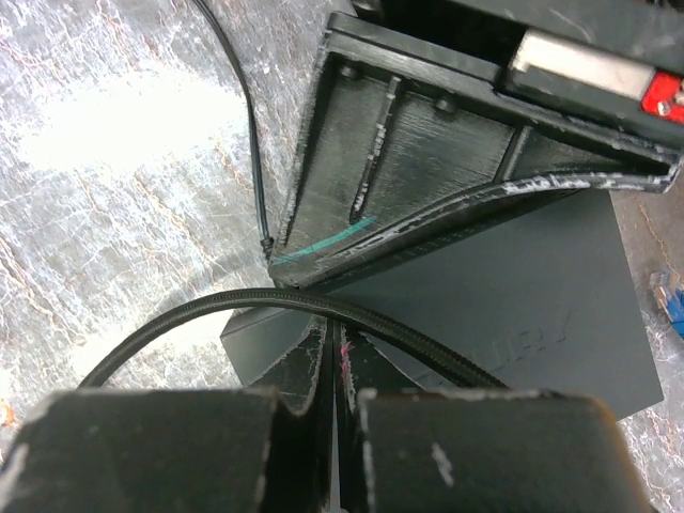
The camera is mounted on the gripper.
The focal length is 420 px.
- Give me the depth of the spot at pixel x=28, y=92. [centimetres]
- The distance from the camera to the spot at pixel x=28, y=92 comes out to 15.6 cm.
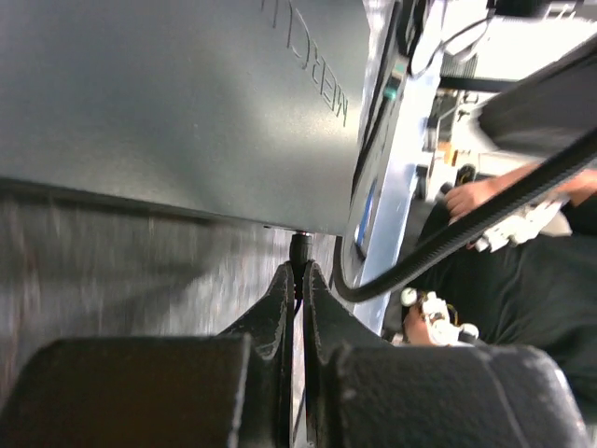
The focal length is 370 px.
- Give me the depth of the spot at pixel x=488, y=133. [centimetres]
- The distance from the camera to the spot at pixel x=488, y=133 comes out to 11.1 cm.
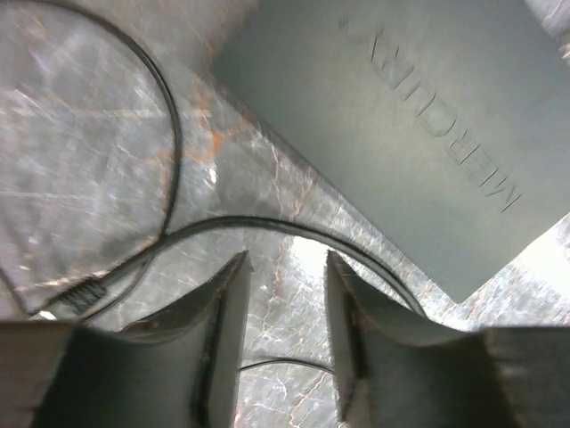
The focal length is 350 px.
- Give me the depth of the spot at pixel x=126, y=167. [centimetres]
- The distance from the camera to the spot at pixel x=126, y=167 comes out to 16.2 cm.
